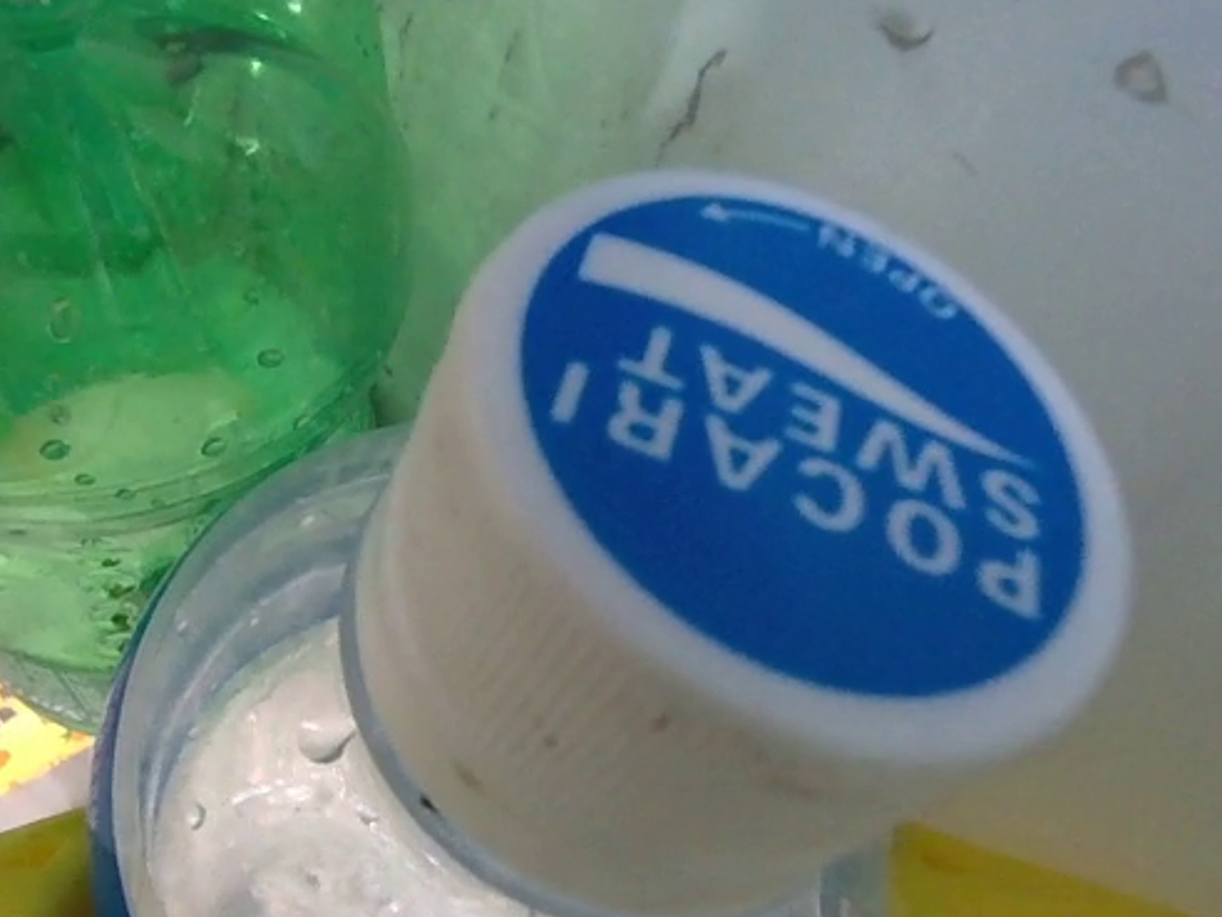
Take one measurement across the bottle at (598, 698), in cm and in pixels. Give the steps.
Actual size ~ 5.9 cm
Endpoints: (275, 481), (885, 891)
Size in the image = sqrt((885 - 275)**2 + (891 - 481)**2) = 735 px
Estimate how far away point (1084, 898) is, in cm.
7.3
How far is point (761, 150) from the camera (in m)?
0.07
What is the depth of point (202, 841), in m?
0.07
